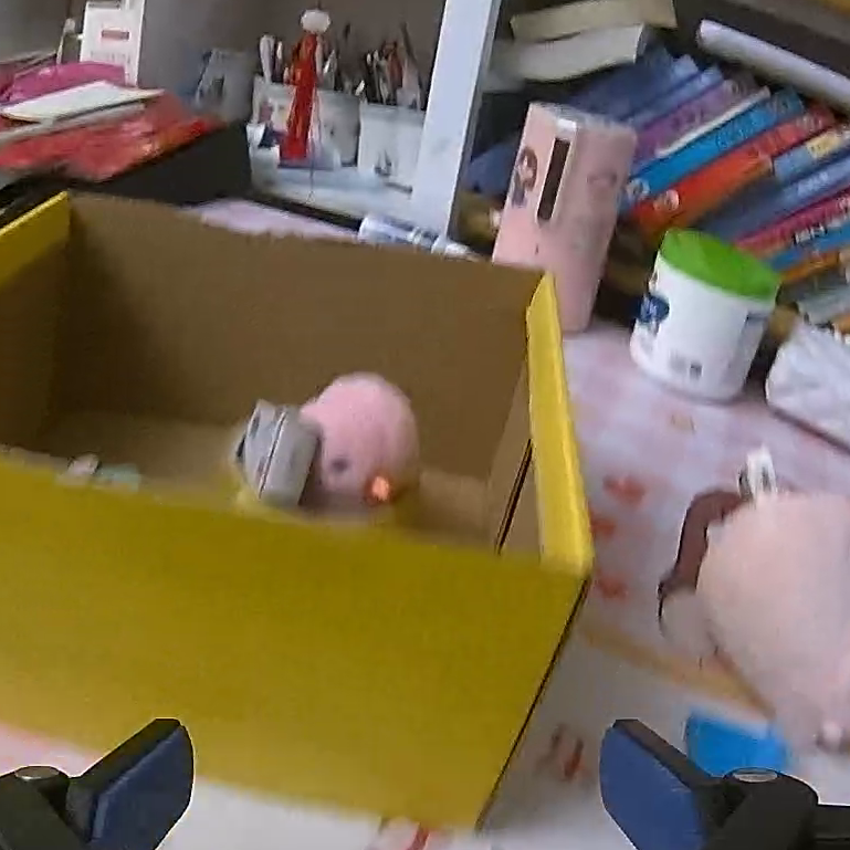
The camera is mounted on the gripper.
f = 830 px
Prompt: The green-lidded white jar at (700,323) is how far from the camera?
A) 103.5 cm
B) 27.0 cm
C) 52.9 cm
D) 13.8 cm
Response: C)

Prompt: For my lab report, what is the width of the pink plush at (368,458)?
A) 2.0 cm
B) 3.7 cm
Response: B)

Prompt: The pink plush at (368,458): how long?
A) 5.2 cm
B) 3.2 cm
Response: A)

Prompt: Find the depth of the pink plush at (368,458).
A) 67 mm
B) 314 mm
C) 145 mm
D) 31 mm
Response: B)

